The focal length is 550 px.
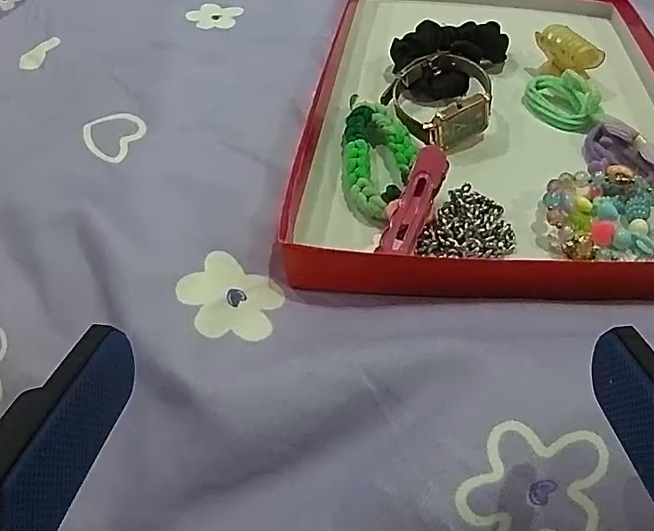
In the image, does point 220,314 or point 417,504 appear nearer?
point 417,504

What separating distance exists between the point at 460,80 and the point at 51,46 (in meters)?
0.302

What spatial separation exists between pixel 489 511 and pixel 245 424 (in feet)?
0.269

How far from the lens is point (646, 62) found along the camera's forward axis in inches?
11.91

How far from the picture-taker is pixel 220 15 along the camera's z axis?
14.79 inches

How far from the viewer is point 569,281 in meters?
0.196

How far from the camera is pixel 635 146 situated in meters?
0.252

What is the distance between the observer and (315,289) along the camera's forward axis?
0.223 meters

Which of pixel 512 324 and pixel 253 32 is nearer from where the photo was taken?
pixel 512 324

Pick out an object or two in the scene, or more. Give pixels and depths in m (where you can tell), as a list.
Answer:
- shallow red tray (521, 279): 0.199 m
- pink clip (414, 204): 0.233 m
- silver chain (467, 222)
- black scrunchie (451, 39): 0.320 m
- purple hair tie (624, 146)
- green braid (371, 159): 0.275 m

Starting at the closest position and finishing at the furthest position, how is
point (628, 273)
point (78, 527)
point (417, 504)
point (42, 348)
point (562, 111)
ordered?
1. point (417, 504)
2. point (78, 527)
3. point (628, 273)
4. point (42, 348)
5. point (562, 111)

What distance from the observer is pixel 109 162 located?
275 mm

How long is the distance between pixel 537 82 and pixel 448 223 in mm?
132

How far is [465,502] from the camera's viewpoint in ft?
0.455

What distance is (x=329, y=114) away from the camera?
0.286 meters

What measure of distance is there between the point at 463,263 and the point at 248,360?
0.085 m

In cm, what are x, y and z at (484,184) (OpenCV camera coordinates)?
(7.7, -3.9, 25.9)

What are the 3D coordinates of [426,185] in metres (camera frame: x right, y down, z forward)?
(0.042, -0.034, 0.231)
